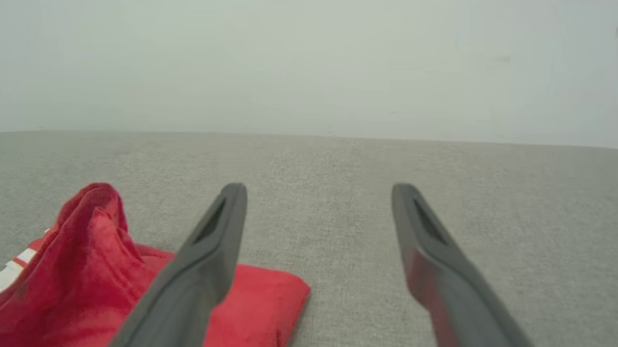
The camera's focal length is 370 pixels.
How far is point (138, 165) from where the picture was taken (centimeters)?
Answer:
43.3
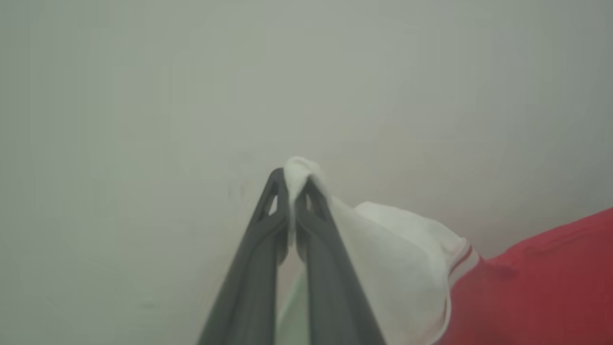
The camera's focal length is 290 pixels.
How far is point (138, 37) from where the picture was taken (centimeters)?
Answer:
23.5
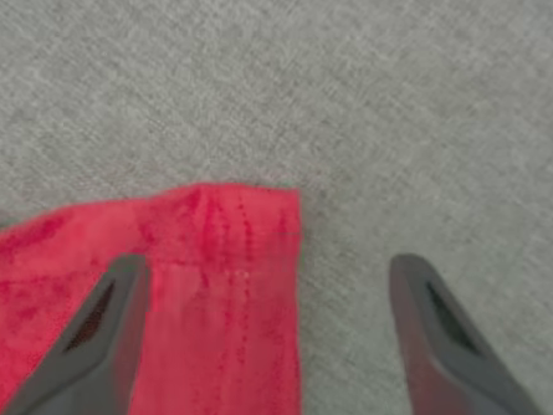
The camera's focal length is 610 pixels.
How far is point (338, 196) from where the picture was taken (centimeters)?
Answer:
14.1
